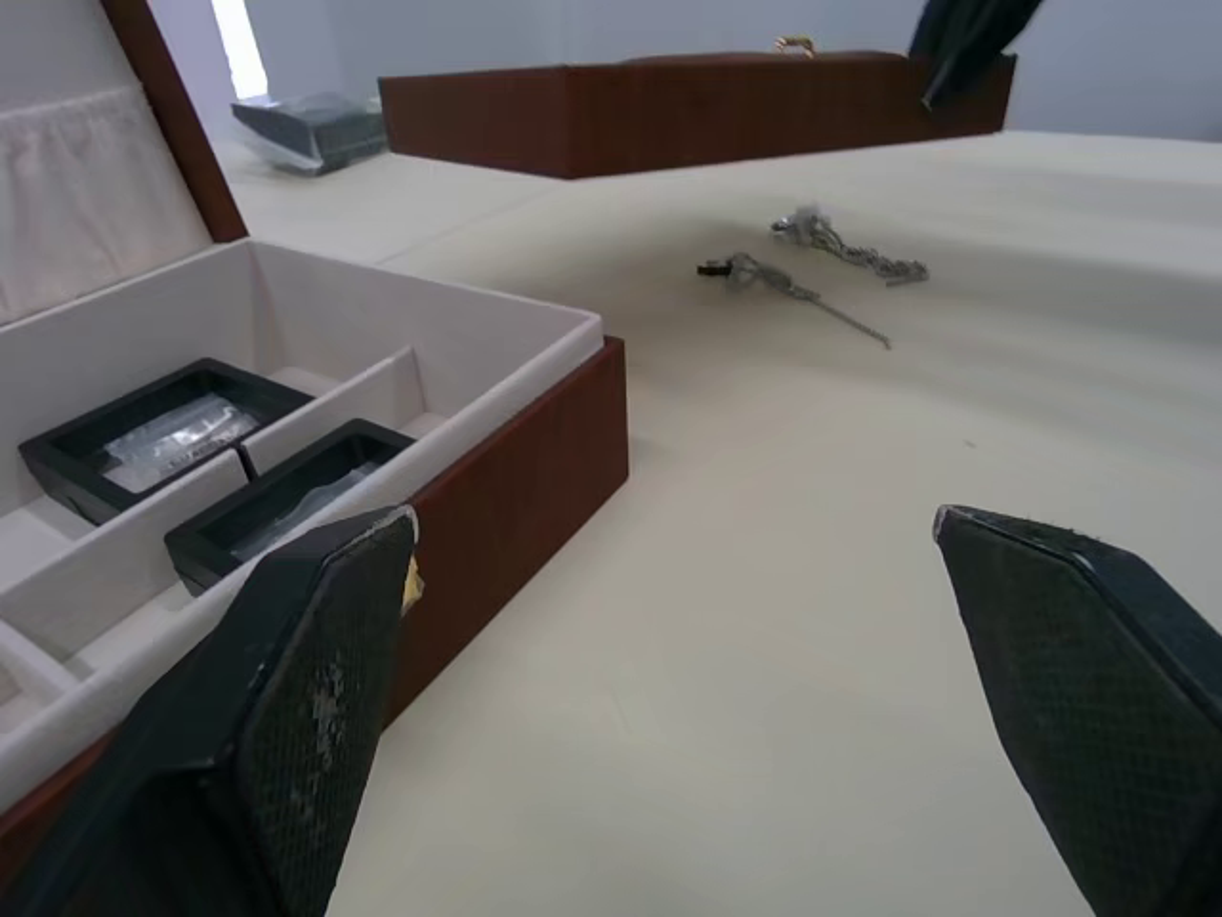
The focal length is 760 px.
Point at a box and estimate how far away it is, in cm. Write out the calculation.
Location: (701, 109)
Edge pixels: (696, 57), (704, 163)
Apparent span = sqrt((704 - 696)^2 + (163 - 57)^2) = 106 px
Real span ≈ 3.0 cm
Depth = focal length * real span / apparent span = 760 * 3.0 / 106 = 21.5 cm
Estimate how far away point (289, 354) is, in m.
0.299
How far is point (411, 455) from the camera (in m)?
0.162
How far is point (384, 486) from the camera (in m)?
0.156
